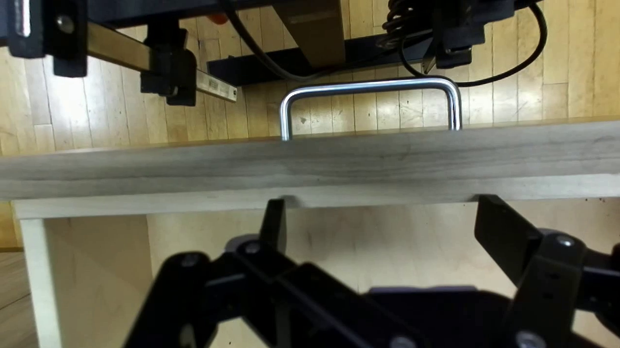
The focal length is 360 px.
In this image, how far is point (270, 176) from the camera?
0.151 metres

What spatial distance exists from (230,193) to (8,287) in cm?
84.7

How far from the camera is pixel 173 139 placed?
101.0 cm

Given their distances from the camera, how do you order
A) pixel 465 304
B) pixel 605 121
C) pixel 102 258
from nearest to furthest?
pixel 465 304 < pixel 605 121 < pixel 102 258

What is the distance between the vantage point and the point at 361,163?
145 millimetres

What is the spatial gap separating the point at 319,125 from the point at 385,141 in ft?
2.695

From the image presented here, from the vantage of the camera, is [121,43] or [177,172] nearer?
[177,172]

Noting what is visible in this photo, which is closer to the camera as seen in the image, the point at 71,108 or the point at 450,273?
the point at 450,273

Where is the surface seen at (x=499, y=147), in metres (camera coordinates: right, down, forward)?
(0.074, -0.010, 0.139)

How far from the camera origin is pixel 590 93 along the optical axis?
863 mm

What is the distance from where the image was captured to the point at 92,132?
1035mm

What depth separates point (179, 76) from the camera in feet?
0.842

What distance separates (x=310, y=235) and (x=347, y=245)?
28mm

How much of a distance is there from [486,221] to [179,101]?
227mm

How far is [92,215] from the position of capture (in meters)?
0.176

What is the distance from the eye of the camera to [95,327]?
221 mm

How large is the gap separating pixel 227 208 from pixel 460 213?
165 mm

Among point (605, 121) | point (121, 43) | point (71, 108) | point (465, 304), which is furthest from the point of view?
point (71, 108)

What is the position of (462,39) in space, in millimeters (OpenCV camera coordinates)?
(87, -76, 200)

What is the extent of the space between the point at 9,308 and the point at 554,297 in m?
0.834

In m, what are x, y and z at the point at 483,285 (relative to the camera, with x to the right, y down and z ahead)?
(0.123, 0.080, 0.253)

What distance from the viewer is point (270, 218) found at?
0.460 ft
